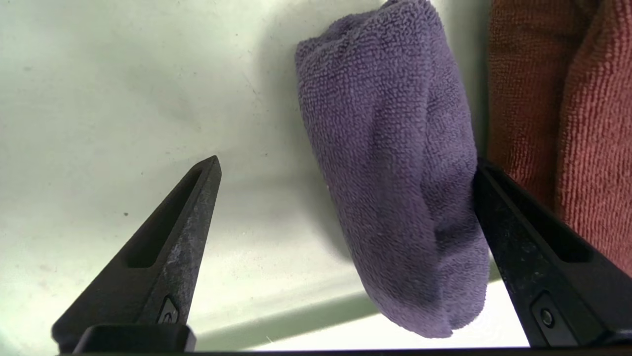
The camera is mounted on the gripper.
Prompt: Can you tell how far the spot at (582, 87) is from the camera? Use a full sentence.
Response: The camera is separated from the spot at (582, 87) by 9.0cm.

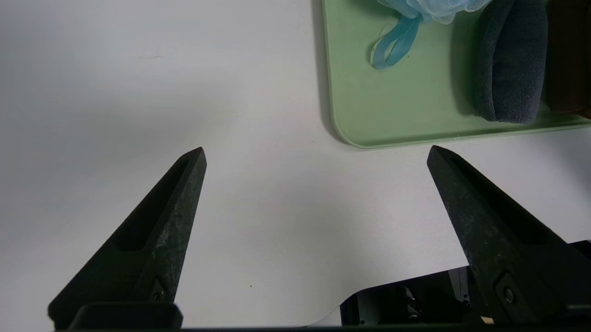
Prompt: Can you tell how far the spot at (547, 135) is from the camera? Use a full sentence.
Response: The camera is separated from the spot at (547, 135) by 33.5cm.

